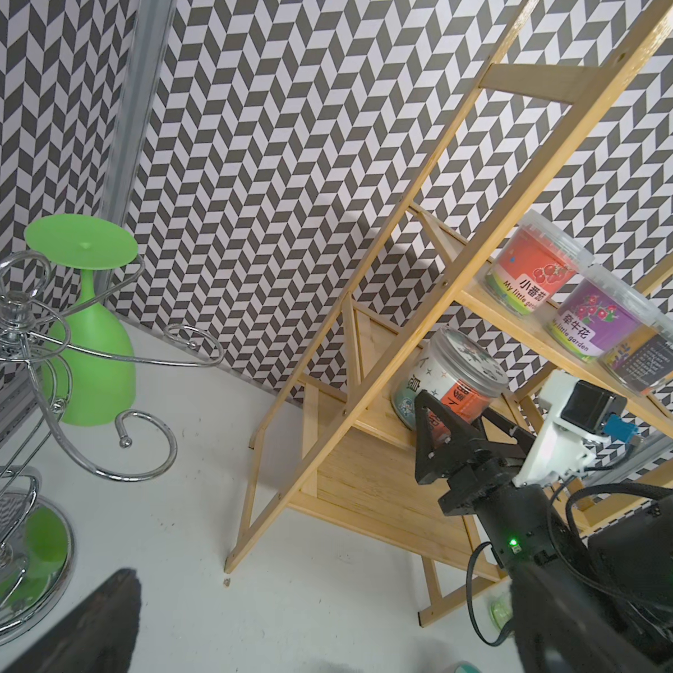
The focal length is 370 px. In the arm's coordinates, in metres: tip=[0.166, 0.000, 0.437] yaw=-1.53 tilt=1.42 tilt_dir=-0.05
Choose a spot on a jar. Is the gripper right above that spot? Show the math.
Jar: at (450, 379)
Going straight down, the gripper lands: below the image
Error right in the image ~ 0.177 m
Error up in the image ~ 0.227 m
Image right, in the arm's axes = (cos(yaw), sin(yaw)) = (cos(-1.53), sin(-1.53)) = (0.041, -0.999)
Image up, in the arm's axes = (-sin(yaw), cos(yaw)) = (0.999, 0.041)
Move = error right * image right + error up * image up = 0.177 * (0.041, -0.999) + 0.227 * (0.999, 0.041) = (0.234, -0.168) m
Goal = tip + move = (0.166, 0.000) + (0.234, -0.168) = (0.400, -0.168) m
Length of the move = sqrt(0.234**2 + (-0.168)**2) = 0.288 m
Lined up (within 0.02 m)? 0.288 >= 0.02, so no
